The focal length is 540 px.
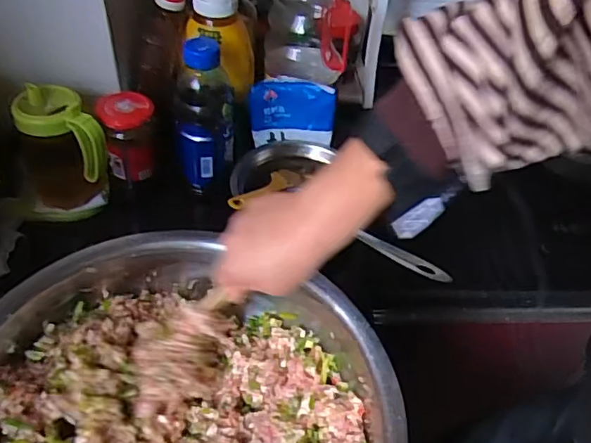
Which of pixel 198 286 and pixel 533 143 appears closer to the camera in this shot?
pixel 533 143

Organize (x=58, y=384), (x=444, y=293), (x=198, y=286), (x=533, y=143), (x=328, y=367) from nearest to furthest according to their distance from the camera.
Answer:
(x=533, y=143) → (x=58, y=384) → (x=328, y=367) → (x=198, y=286) → (x=444, y=293)

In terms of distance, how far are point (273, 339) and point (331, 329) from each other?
2.33 inches

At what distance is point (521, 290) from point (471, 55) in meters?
0.393

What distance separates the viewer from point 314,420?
478 mm

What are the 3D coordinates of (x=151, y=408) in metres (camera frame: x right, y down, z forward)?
(-0.126, 0.164, 0.473)

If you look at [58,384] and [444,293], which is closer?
[58,384]

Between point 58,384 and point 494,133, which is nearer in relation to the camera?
point 494,133

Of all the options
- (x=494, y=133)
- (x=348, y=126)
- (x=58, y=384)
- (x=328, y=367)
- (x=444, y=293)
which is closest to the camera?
(x=494, y=133)

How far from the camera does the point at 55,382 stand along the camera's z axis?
46.0 cm

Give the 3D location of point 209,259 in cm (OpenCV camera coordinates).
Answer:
(-8.6, 3.8, 54.1)

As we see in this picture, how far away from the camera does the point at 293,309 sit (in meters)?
0.545

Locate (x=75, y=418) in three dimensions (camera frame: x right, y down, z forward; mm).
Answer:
(-180, 161, 443)

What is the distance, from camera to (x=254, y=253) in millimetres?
445

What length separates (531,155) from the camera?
417 mm

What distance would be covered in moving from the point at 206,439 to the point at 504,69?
0.382 m

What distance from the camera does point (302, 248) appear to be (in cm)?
43.5

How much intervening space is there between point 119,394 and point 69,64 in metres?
0.454

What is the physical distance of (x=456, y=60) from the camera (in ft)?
1.195

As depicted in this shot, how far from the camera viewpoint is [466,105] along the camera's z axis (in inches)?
14.13

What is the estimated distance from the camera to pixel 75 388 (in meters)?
0.451

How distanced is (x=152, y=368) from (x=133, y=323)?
0.167 ft

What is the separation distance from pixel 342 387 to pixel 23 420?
0.268m
